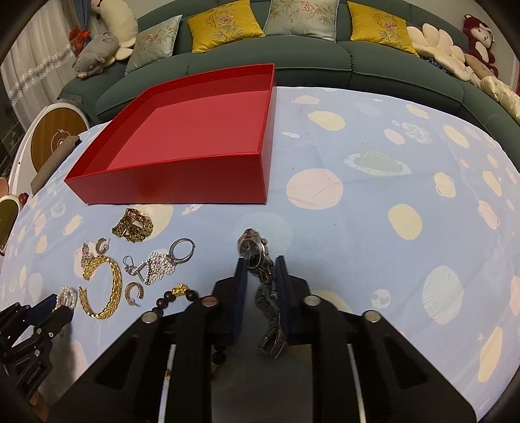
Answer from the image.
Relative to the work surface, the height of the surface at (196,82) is 1.4 inches.
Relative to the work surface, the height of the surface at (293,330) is 1.7 inches.
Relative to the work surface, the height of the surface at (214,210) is 0.0 inches.
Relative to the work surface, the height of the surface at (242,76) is 1.3 inches.
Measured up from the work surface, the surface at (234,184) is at 1.0 inches.
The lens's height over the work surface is 4.9 inches.
